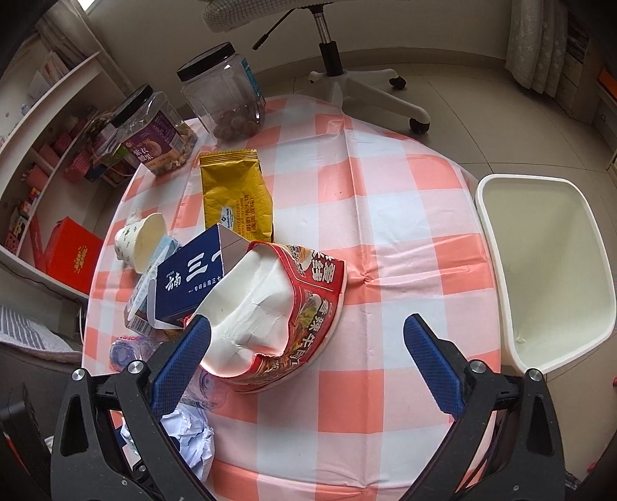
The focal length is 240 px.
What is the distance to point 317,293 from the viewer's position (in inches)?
6.11

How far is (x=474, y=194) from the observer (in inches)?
8.62

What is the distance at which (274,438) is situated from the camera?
0.530 ft

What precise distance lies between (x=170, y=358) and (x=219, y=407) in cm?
16.4

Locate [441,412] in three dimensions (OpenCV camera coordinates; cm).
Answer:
(10.8, 13.0, 13.8)

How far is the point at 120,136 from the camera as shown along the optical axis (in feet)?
0.907

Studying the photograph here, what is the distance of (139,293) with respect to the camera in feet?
0.702

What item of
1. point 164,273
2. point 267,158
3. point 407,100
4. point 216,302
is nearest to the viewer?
point 216,302

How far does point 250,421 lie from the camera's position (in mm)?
174

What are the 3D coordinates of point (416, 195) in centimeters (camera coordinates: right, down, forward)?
(11.2, -5.9, 22.5)

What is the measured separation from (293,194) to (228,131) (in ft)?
0.631

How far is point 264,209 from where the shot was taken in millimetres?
216

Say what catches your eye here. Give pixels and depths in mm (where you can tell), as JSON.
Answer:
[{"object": "white bin", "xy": [547, 278]}, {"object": "noodle bowl", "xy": [285, 320], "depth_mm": 125}, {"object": "red box", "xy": [73, 254]}]

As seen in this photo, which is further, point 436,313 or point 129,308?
point 129,308

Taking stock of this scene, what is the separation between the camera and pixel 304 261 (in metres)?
0.161

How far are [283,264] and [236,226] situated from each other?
0.114 meters

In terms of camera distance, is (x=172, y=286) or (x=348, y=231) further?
(x=348, y=231)

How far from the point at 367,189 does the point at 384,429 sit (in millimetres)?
231
